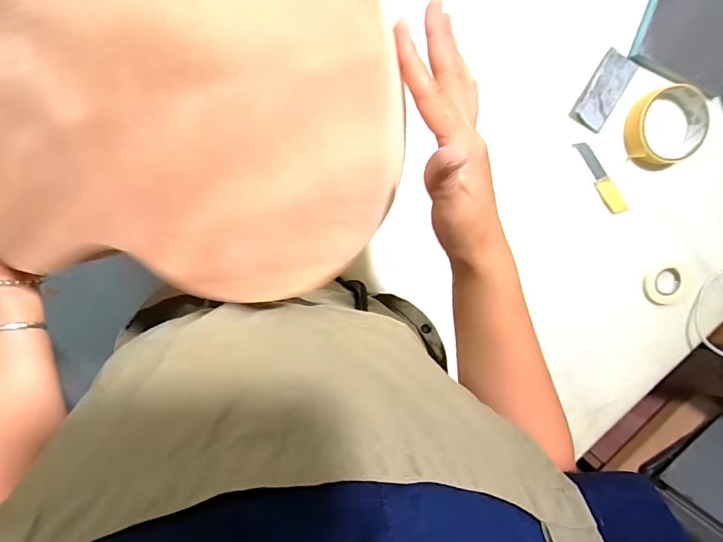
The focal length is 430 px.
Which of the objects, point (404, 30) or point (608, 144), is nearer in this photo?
point (404, 30)

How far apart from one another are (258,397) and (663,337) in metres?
0.56

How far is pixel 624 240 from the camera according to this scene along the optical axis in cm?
52.9

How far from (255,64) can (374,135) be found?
6.9cm

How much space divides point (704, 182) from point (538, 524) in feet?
1.66

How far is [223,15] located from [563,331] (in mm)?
513

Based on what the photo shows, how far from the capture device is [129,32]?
226 millimetres

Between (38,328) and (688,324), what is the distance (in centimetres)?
69.6

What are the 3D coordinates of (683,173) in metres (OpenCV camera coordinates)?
(0.371, -0.113, 0.517)

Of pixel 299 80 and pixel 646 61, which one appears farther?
pixel 646 61

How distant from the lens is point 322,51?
209mm

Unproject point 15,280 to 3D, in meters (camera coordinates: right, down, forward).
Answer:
(-0.275, 0.008, 0.336)

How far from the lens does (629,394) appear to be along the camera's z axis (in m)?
0.56

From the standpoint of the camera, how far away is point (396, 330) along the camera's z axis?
29.2 centimetres

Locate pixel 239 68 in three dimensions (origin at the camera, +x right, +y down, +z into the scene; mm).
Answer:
(-62, -103, 218)

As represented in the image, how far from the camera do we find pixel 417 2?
1.809 feet

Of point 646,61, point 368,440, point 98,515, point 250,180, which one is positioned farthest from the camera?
point 646,61

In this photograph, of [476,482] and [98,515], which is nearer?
[98,515]

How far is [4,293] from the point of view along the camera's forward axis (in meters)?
0.33

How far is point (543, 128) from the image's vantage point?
518 mm

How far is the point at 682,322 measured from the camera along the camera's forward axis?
551 millimetres

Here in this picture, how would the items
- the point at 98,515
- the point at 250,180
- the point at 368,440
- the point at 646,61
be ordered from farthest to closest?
the point at 646,61 > the point at 250,180 > the point at 368,440 > the point at 98,515

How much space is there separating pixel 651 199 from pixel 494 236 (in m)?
0.35
